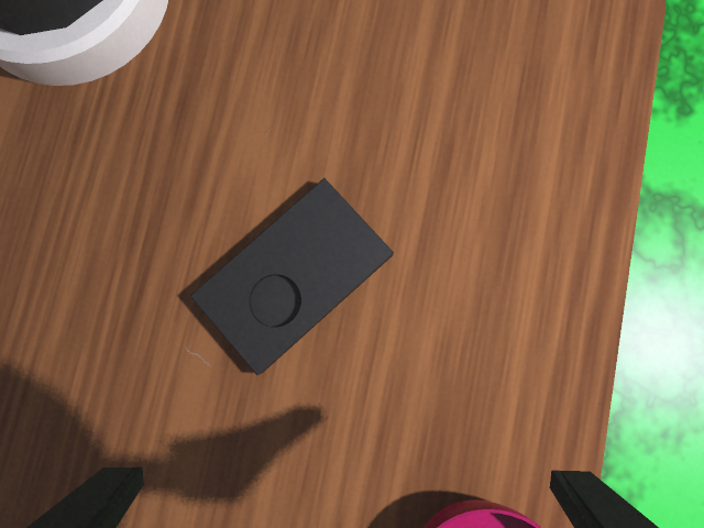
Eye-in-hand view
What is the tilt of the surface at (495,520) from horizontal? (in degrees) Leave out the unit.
0
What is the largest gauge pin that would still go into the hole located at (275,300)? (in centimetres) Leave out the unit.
2.0
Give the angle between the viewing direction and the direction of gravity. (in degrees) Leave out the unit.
7
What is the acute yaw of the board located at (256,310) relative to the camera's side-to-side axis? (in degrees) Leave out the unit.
42
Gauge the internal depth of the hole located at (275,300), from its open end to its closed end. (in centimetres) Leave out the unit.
0.3
